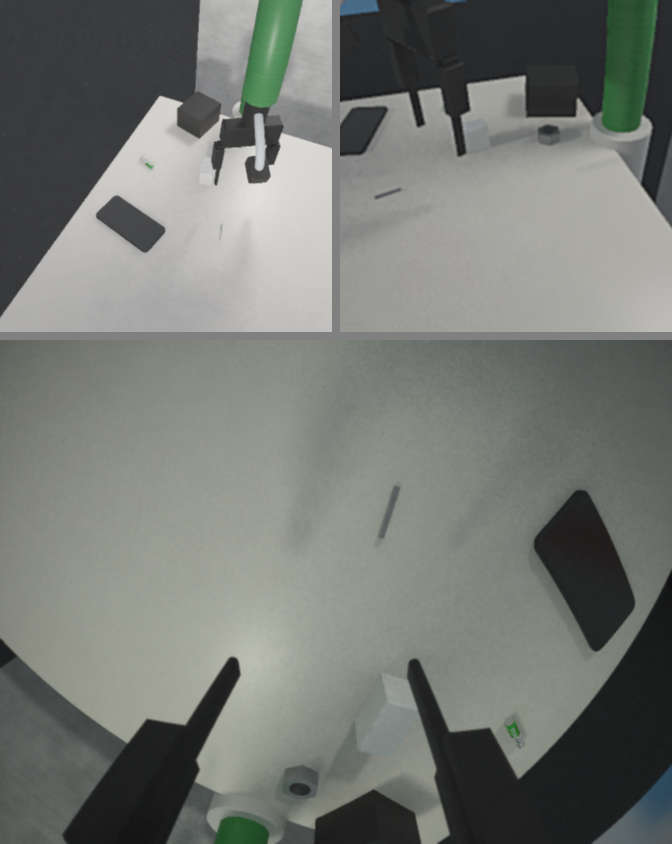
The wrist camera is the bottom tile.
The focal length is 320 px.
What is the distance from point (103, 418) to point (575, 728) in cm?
232.0

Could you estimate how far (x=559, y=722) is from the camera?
0.264 meters

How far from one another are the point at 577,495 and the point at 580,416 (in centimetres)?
6.9

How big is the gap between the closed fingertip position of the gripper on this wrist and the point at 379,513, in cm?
10.9

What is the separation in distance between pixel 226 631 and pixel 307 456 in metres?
0.138

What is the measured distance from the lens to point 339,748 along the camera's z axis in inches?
10.40

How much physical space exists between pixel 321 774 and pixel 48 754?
55.3 cm

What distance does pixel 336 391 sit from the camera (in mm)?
180

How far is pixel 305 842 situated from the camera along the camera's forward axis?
55.6 cm

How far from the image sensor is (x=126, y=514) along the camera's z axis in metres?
0.202

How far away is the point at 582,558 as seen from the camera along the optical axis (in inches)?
8.02

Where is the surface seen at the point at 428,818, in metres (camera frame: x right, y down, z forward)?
(0.109, 0.268, 0.304)

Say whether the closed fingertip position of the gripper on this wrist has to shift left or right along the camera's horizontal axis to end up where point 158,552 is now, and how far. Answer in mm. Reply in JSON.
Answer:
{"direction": "left", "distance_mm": 124}

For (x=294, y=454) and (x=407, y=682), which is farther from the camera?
(x=407, y=682)

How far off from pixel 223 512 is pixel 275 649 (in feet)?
0.350

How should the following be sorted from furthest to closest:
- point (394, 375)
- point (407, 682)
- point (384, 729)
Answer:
point (407, 682) → point (384, 729) → point (394, 375)

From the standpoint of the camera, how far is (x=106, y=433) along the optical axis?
182 millimetres

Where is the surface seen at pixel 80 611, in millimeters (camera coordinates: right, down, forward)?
(-231, 18, 226)

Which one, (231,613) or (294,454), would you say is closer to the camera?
(294,454)

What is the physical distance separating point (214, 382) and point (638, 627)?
1.470 ft

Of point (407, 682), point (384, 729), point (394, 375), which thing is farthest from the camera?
point (407, 682)

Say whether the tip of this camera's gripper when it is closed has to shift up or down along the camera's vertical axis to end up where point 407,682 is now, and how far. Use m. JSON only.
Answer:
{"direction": "down", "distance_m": 0.031}

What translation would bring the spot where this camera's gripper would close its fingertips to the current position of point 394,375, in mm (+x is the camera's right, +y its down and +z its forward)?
(45, -181, 21)

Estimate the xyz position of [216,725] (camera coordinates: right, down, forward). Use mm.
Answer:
(-107, 120, 258)

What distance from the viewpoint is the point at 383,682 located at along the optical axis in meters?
0.224

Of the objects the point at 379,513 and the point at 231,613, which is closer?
the point at 379,513

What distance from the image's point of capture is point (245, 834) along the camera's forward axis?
0.256 m
